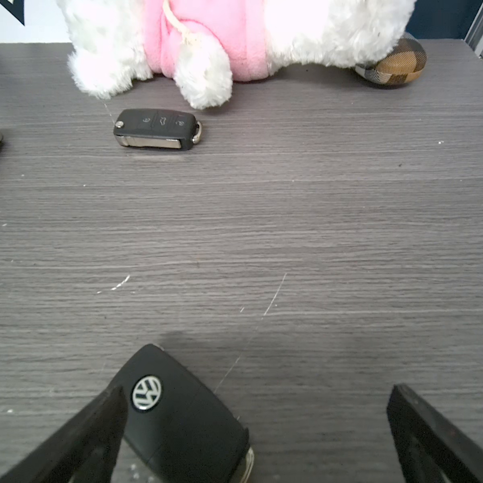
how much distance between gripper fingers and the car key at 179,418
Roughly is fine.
about 2 in
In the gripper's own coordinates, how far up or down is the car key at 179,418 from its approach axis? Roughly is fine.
down: 1 in
